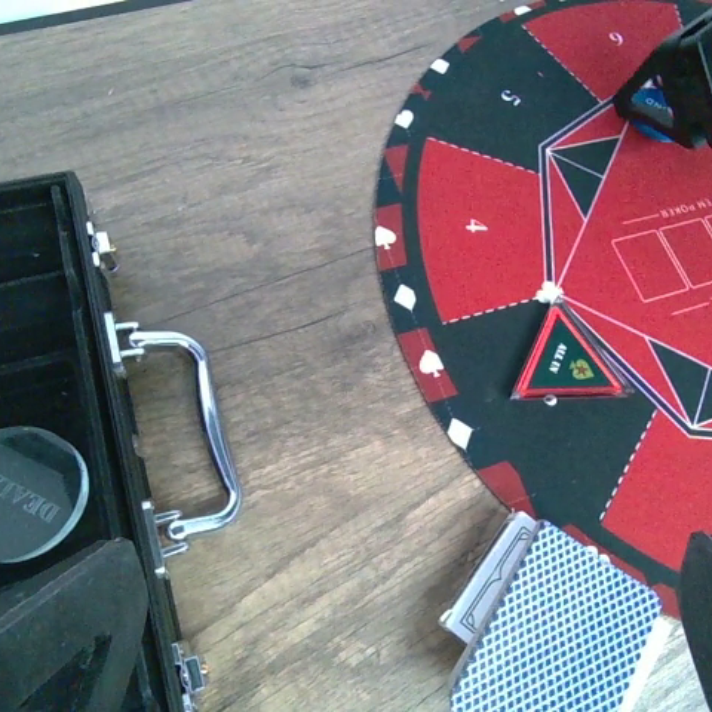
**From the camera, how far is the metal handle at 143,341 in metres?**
0.283

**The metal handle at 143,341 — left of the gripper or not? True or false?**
True.

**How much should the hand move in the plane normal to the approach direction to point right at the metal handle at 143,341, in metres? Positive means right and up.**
[-0.130, -0.039]

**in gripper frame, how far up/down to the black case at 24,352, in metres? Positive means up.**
-0.046

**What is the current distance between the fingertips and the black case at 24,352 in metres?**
0.277

